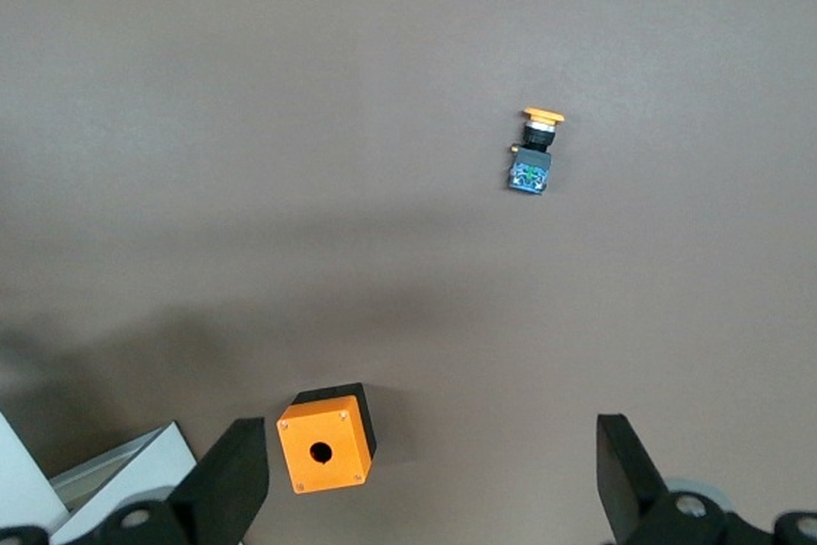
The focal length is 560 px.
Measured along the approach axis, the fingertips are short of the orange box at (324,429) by 14.0 inches.
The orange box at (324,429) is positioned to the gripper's left.
